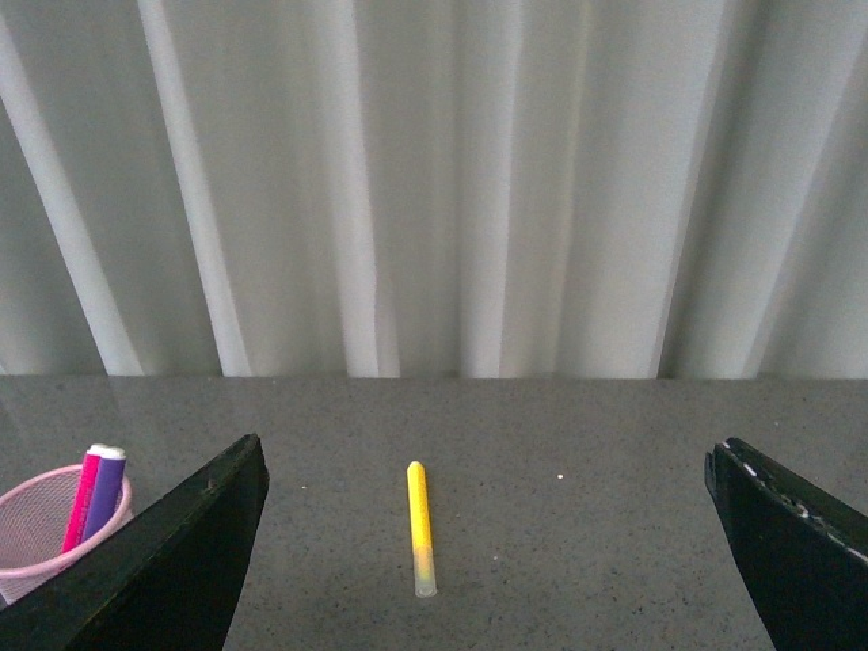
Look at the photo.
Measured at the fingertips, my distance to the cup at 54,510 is 41.1 centimetres.
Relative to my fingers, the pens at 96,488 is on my left.
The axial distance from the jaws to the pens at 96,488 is 18.3 centimetres.
